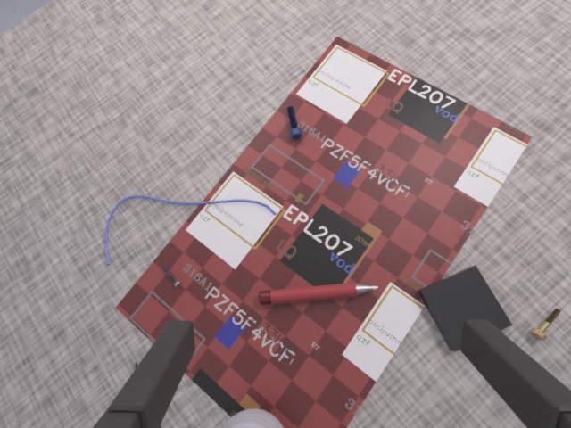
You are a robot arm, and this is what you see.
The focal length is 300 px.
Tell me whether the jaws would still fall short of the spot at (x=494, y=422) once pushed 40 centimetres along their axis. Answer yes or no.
no

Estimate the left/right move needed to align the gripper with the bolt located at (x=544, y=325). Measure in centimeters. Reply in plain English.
The horizontal offset in the image from the tool tip to the bolt located at (x=544, y=325) is 23 centimetres right.

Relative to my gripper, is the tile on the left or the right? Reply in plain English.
To reach the tile, the hand has to go right.

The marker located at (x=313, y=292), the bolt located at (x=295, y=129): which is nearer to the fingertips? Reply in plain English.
Of the marker located at (x=313, y=292) and the bolt located at (x=295, y=129), the fingers are closer to the marker.

